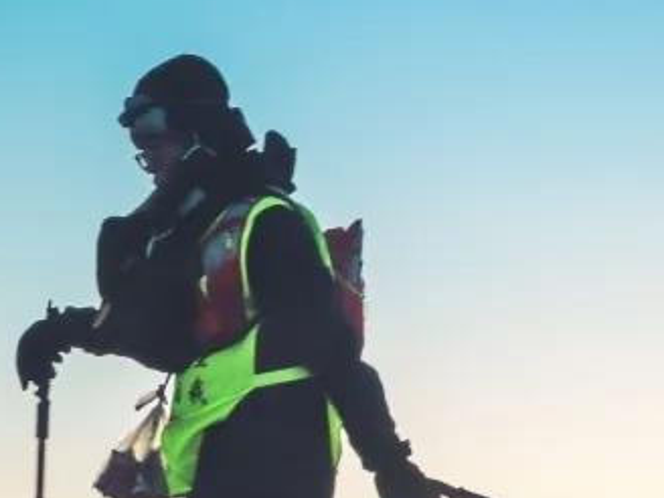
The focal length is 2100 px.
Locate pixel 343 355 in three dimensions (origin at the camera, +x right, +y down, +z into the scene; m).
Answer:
(0.03, 0.30, 5.90)

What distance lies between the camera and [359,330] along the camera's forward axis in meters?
6.11

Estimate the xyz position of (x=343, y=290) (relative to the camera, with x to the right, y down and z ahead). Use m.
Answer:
(0.03, 0.12, 6.10)

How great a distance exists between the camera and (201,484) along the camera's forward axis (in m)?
5.80

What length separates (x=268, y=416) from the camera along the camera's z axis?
5.79 metres

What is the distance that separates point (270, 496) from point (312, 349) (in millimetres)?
434

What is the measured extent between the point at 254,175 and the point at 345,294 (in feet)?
1.47

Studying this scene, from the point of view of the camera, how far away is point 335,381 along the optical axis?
5882mm

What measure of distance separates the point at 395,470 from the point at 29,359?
128 cm

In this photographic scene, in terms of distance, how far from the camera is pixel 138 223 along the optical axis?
6.30 metres

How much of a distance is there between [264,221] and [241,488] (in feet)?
2.52

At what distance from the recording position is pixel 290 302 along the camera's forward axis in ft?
19.3

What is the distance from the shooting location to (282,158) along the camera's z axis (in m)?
6.31

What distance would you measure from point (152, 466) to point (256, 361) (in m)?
0.49

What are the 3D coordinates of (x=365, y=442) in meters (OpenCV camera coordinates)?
(0.09, 0.55, 5.95)

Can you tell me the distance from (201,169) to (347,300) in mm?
589

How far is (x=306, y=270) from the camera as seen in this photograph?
5.89 m

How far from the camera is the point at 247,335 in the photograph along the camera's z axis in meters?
5.90
